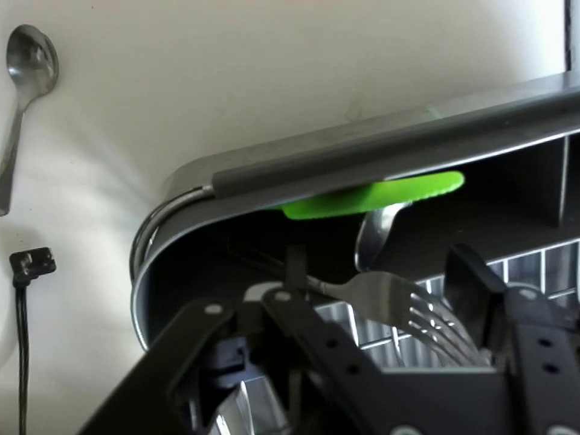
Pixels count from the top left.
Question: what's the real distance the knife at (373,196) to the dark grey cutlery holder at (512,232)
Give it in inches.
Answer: 3 inches

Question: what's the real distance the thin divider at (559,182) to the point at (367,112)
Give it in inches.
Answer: 6 inches

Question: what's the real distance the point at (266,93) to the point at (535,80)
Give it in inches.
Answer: 8 inches

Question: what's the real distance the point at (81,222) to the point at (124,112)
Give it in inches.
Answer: 3 inches

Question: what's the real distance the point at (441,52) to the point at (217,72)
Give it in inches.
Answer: 6 inches

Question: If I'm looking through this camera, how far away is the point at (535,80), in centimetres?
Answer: 33 centimetres

